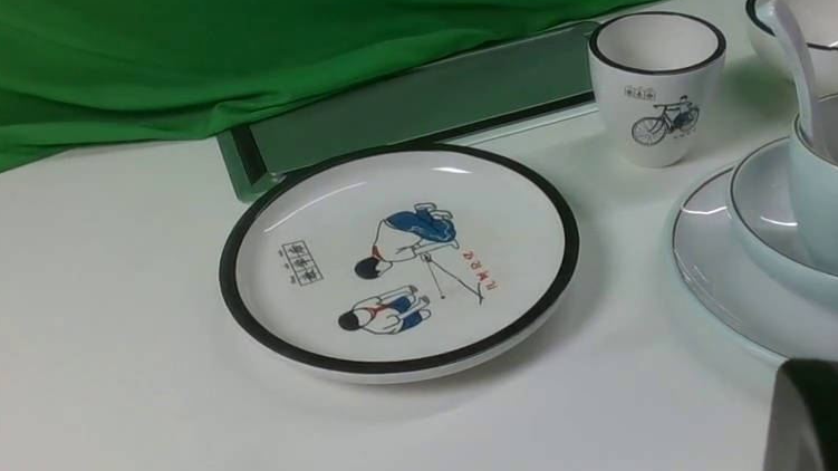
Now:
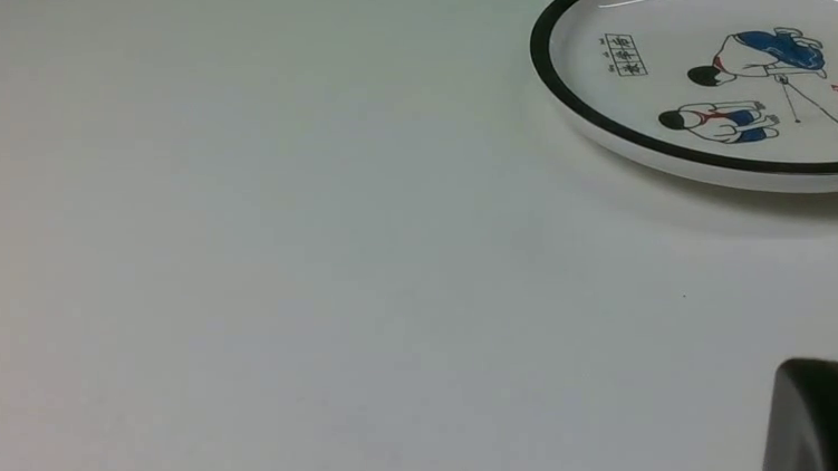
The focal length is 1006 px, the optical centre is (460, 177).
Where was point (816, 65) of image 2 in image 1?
[449, 236]
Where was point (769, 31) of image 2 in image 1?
[411, 210]
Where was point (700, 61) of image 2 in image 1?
[362, 254]
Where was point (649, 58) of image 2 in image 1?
[321, 261]
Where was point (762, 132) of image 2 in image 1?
[419, 315]
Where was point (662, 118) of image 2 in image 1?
[341, 322]
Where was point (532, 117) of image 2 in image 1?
[237, 345]
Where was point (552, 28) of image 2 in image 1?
[235, 263]
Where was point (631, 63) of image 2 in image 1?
[308, 269]
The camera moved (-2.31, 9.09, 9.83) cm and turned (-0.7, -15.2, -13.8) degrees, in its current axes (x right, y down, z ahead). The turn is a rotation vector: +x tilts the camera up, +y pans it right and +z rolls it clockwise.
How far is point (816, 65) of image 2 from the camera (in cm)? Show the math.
Match in image 1: (449, 236)
Lens distortion: small
With the camera's turn undone = (449, 236) rotated by (0.7, 15.2, 13.8) degrees = (706, 254)
Disparity in y = 254 - 65 = 189 px
Pixels from centre = 254 - 177 = 77 px
Depth = (focal length · move down - pixels from centre · move ahead) / disparity = (1006 · 9.09 - 77 · 9.83) / 189 = (9144.54 - 756.91) / 189 = 8387.63 / 189 = 44.4 cm
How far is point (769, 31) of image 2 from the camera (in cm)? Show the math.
Match in image 1: (411, 210)
Lens distortion: small
With the camera's turn undone = (411, 210) rotated by (0.7, 15.2, 13.8) degrees = (674, 218)
Disparity in y = 218 - 31 = 187 px
Pixels from centre = 218 - 177 = 41 px
Depth = (focal length · move down - pixels from centre · move ahead) / disparity = (1006 · 9.09 - 41 · 9.83) / 187 = (9144.54 - 403.03) / 187 = 8741.51 / 187 = 46.7 cm
